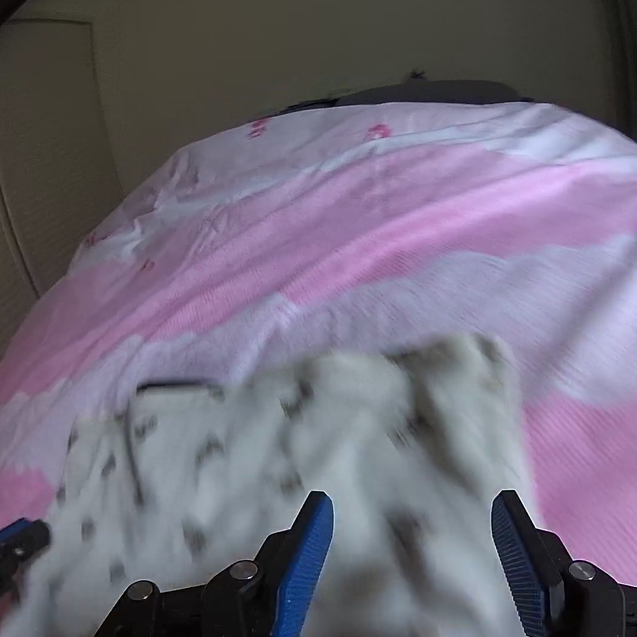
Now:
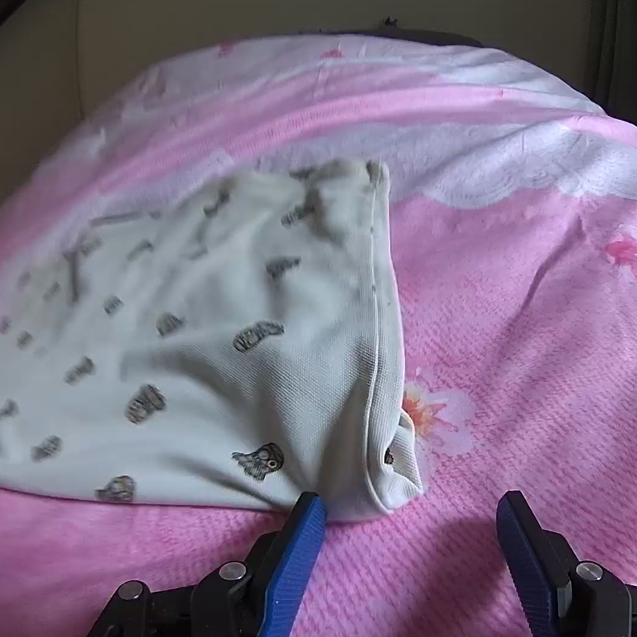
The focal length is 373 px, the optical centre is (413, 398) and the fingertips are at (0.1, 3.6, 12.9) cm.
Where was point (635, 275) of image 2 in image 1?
out of view
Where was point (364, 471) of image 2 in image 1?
out of view
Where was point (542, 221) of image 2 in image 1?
out of view
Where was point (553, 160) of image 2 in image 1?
out of view
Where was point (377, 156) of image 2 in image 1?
[487, 320]
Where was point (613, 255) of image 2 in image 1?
out of view
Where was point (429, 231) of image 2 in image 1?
[574, 455]
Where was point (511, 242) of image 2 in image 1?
out of view
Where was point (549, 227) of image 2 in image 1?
out of view
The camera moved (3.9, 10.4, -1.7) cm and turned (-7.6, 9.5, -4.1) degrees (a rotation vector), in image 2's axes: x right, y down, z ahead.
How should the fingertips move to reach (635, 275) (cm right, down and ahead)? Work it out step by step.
In image 1: out of view, so can't triangulate
Estimated depth ~ 17.3 cm
Right of the camera ~ 12.4 cm
Down from the camera ~ -6.9 cm
Offset = (right, down, depth) - fingertips = (12.4, -6.9, 17.3) - (0.1, 3.6, 12.9) = (12.3, -10.5, 4.4) cm
Between the fingers? no
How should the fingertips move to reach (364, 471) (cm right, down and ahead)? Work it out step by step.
In image 1: out of view, so can't triangulate
Estimated depth ~ 10.8 cm
Right of the camera = (x - centre x) * depth / focal length = (364 - 413) * 10.8 / 373 = -1.4 cm
Down from the camera = (y - centre y) * depth / focal length = (471 - 398) * 10.8 / 373 = 2.1 cm
Offset = (right, down, depth) - fingertips = (-1.4, 2.1, 10.8) - (0.1, 3.6, 12.9) = (-1.5, -1.5, -2.1) cm
Between the fingers? no
